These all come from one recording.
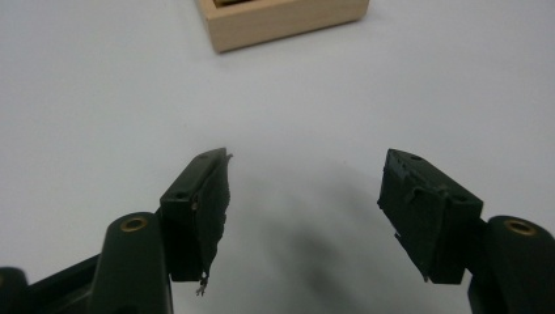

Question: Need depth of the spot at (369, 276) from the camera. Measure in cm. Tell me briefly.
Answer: Around 12.1 cm.

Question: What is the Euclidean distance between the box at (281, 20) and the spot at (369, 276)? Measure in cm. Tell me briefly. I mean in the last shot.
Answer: About 17.0 cm apart.

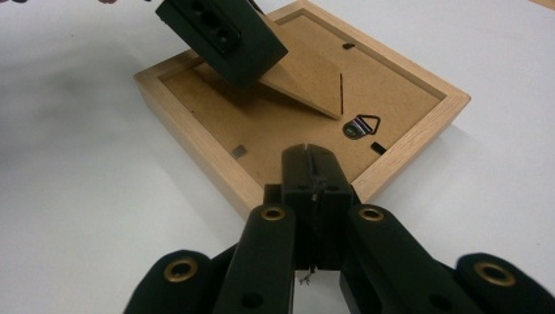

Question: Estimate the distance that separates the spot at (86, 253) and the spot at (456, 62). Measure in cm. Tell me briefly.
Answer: Somewhere around 25.1 cm.

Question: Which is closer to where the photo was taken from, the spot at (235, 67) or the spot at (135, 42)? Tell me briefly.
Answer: Should be the spot at (235, 67).

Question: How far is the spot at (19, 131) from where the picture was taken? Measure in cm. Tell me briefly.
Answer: Roughly 15.7 cm.

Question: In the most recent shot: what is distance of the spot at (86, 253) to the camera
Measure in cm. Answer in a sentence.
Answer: I'd estimate 12.2 cm.

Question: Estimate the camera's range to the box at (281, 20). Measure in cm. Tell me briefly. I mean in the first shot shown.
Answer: 19.8 cm from the camera.

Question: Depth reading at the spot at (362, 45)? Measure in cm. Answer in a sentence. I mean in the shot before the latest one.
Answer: That's 21.0 cm.

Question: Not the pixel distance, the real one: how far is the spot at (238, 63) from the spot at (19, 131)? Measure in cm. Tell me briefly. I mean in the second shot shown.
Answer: approx 14.4 cm

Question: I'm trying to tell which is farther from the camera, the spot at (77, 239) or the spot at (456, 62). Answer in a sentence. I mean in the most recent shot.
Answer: The more distant is the spot at (456, 62).

